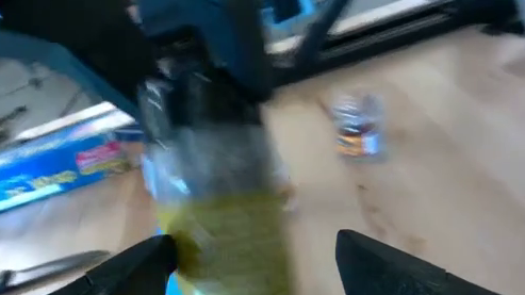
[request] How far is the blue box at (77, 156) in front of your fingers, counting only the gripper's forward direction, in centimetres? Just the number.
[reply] 30.3
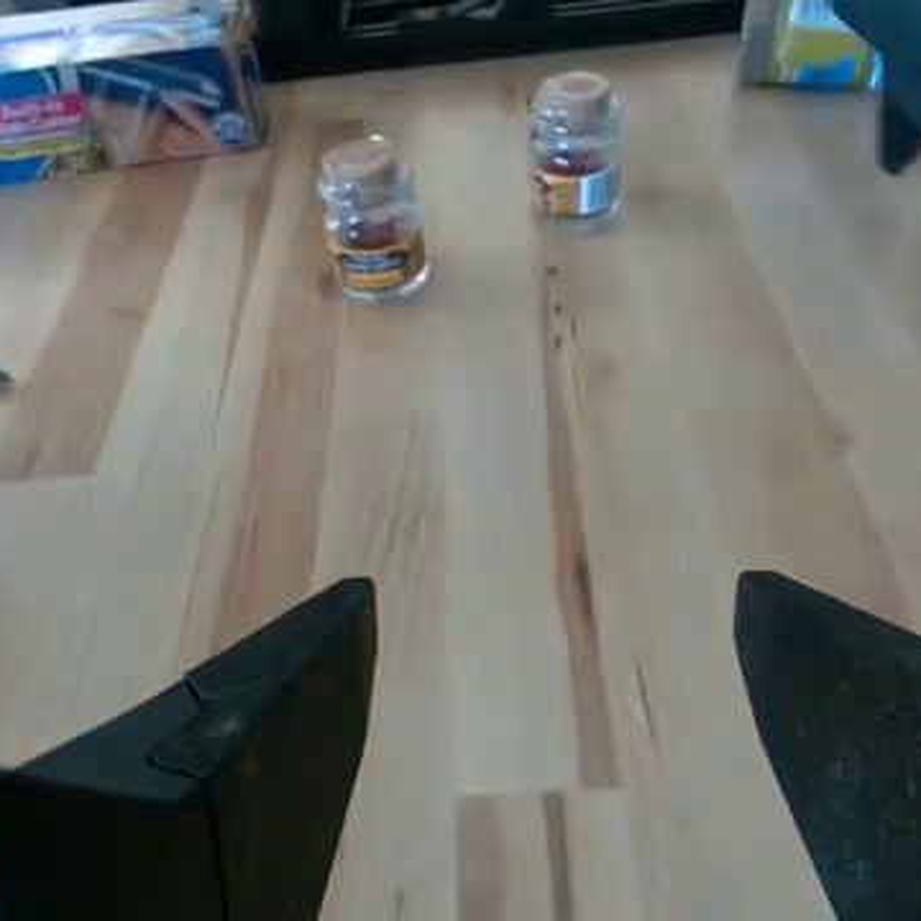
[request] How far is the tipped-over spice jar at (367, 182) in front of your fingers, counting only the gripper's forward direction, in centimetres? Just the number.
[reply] 24.2
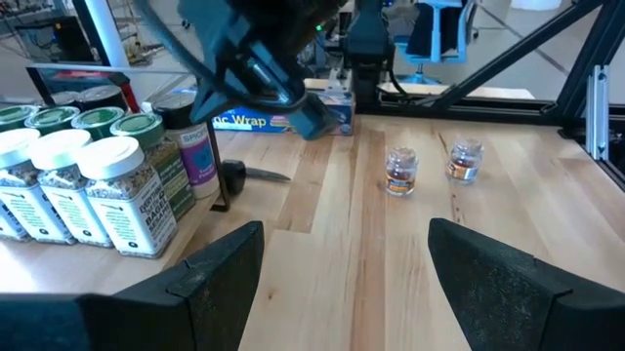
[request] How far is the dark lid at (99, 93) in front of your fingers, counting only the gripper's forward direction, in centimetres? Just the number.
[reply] 24.7
